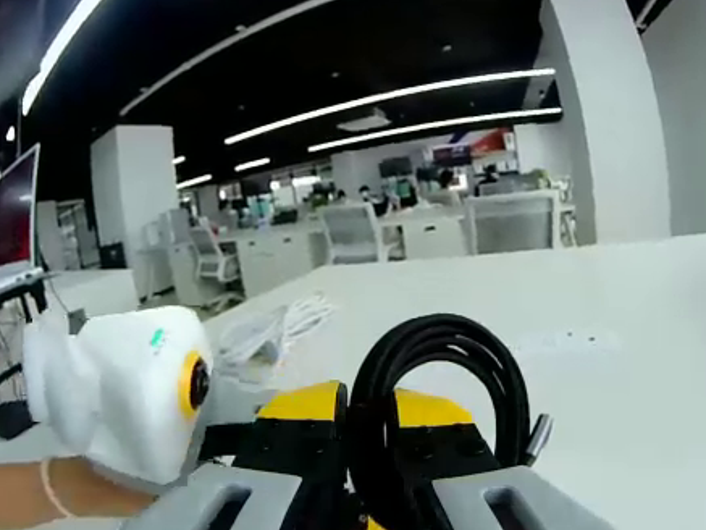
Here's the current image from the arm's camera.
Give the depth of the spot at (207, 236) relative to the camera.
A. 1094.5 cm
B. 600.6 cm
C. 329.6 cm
C.
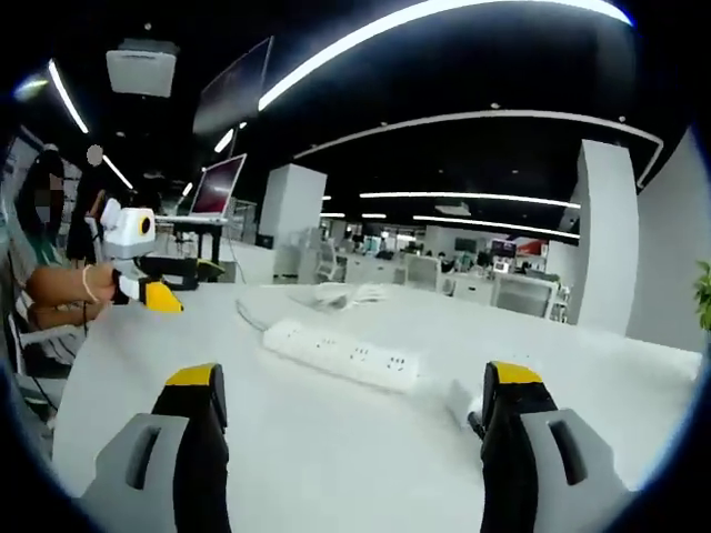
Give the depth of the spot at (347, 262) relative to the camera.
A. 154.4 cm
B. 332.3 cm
B.
